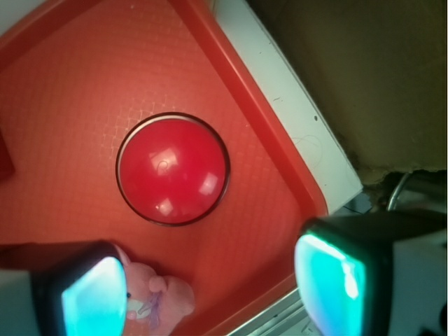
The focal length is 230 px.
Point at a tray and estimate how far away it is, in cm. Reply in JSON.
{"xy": [95, 66], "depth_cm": 19.0}
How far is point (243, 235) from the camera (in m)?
0.206
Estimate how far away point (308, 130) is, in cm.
21.6
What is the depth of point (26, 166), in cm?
18.4
